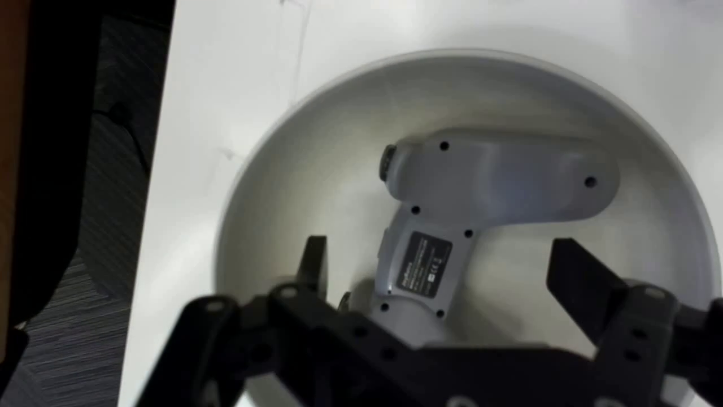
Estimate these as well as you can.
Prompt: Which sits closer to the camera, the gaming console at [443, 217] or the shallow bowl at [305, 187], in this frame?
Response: the gaming console

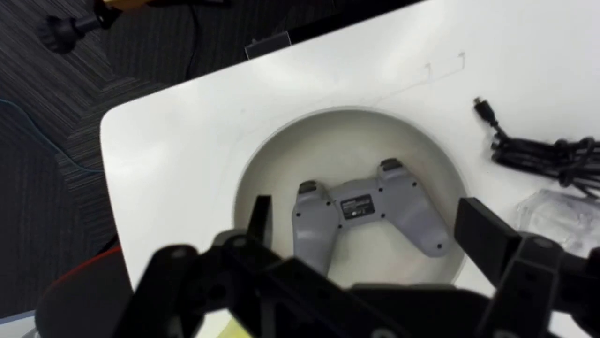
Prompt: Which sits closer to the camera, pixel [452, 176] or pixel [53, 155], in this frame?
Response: pixel [452, 176]

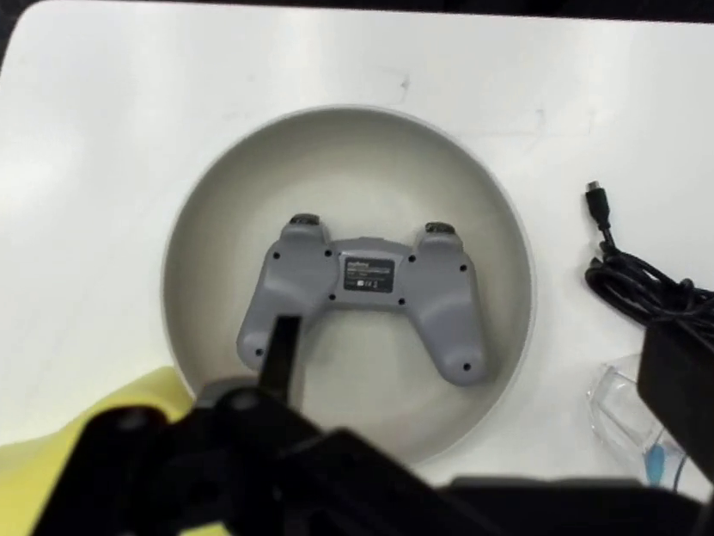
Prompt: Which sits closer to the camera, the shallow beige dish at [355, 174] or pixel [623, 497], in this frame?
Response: pixel [623, 497]

